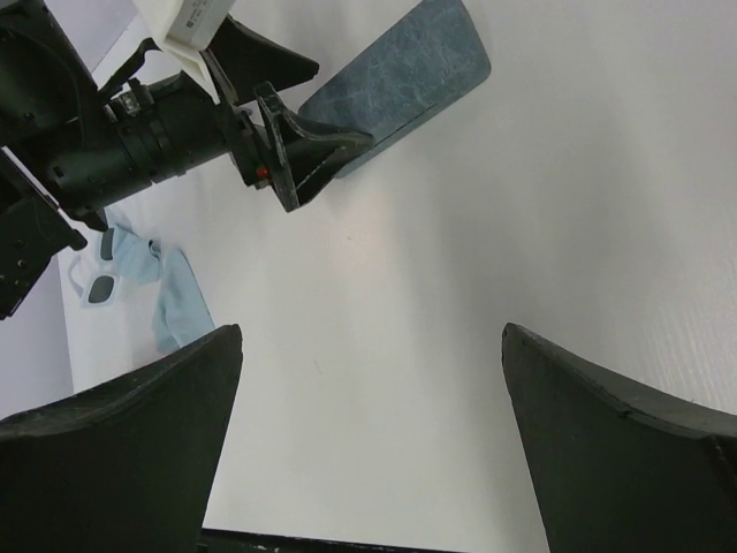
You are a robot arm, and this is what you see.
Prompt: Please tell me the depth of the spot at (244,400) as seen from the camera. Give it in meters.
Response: About 0.496 m.

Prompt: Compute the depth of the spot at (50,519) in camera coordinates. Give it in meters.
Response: Maybe 0.063 m.

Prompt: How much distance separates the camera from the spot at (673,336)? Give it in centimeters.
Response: Somewhere near 25.7 cm.

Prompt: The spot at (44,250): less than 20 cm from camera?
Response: no

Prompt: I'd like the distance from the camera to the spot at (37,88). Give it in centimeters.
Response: Around 22.5 cm.

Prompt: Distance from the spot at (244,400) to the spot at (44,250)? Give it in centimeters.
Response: Straight line: 29.2 cm.

